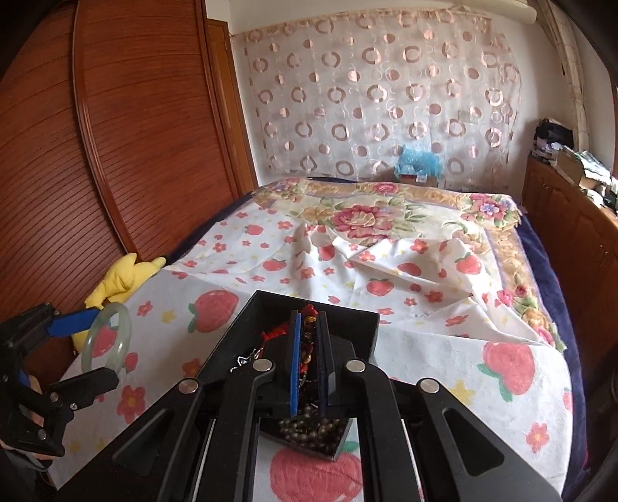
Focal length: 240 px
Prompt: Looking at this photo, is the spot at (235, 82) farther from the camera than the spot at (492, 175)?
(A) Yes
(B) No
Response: (A)

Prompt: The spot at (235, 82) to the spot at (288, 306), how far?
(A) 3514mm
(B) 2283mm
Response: (B)

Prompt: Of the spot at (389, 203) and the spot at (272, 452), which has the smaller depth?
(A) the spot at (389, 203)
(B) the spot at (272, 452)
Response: (B)

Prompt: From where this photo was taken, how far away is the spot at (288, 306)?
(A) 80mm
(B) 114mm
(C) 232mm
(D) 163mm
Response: (C)

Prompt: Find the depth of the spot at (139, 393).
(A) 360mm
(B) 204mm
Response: (B)

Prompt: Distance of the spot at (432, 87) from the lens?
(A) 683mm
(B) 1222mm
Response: (B)

